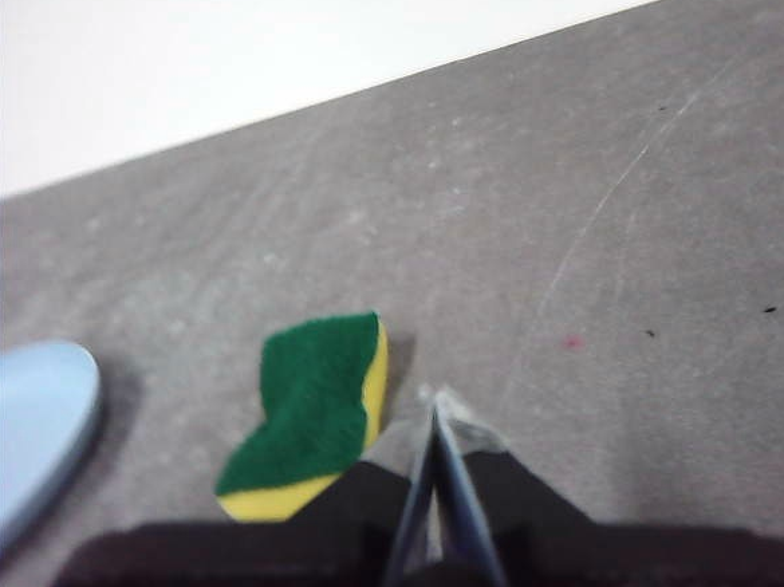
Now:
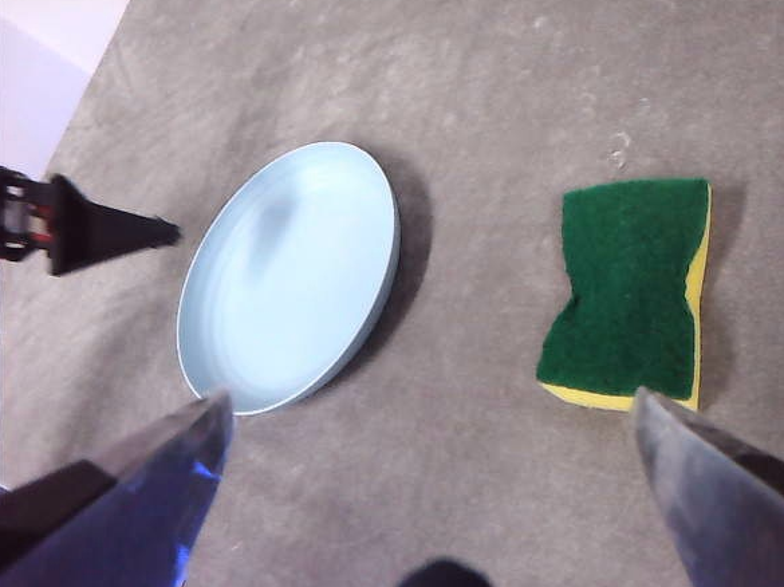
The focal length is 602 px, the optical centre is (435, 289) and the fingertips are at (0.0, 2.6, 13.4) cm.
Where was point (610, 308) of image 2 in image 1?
[293, 411]
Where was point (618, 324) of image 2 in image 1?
[298, 419]
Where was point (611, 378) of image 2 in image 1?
[288, 467]
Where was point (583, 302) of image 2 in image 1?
[273, 419]
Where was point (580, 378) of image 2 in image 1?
[258, 476]
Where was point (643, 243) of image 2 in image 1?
[326, 359]
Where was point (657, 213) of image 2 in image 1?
[337, 336]
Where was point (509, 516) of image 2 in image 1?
out of view
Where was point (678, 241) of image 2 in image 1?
[355, 355]
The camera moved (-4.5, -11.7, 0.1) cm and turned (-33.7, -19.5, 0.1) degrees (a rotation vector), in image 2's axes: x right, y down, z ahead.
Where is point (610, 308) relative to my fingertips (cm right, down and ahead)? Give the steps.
Match in image 1: (293, 411)
Lens distortion: small
Without the rotation = (293, 411) rotated by (33.7, 19.5, -0.1) degrees = (505, 40)
Disparity in y = 40 - 308 = -268 px
Pixels from centre = 40 - 289 = -249 px
Depth = (focal length * move down - pixels from centre * move ahead) / disparity = (602 * (-11.7) - (-249) * 0.1) / (-268) = (-7043.4 - (-24.9)) / (-268) = -7018.5 / (-268) = 26.2 cm
Right of the camera = (x - centre x) * depth / focal length = (610 - 435) * 26.2 / 602 = 7.6 cm
Down from the camera = (y - centre y) * depth / focal length = (308 - 289) * 26.2 / 602 = 0.8 cm
From the fingertips = (right, down, depth) - fingertips = (7.6, 0.8, 26.2) - (0.0, 2.6, 13.4) = (7.6, -1.8, 12.8) cm
Would closing now pinch that exact spot? no
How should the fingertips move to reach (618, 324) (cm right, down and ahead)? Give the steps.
Match in image 1: (298, 419)
Lens distortion: small
Without the rotation = (298, 419) rotated by (33.7, 19.5, -0.1) degrees = (510, 49)
Disparity in y = 49 - 324 = -275 px
Pixels from centre = 49 - 289 = -240 px
Depth = (focal length * move down - pixels from centre * move ahead) / disparity = (602 * (-11.7) - (-240) * 0.1) / (-275) = (-7043.4 - (-24)) / (-275) = -7019.4 / (-275) = 25.5 cm
Right of the camera = (x - centre x) * depth / focal length = (618 - 435) * 25.5 / 602 = 7.8 cm
Down from the camera = (y - centre y) * depth / focal length = (324 - 289) * 25.5 / 602 = 1.5 cm
From the fingertips = (right, down, depth) - fingertips = (7.8, 1.5, 25.5) - (0.0, 2.6, 13.4) = (7.8, -1.1, 12.1) cm
Would closing now pinch that exact spot? no
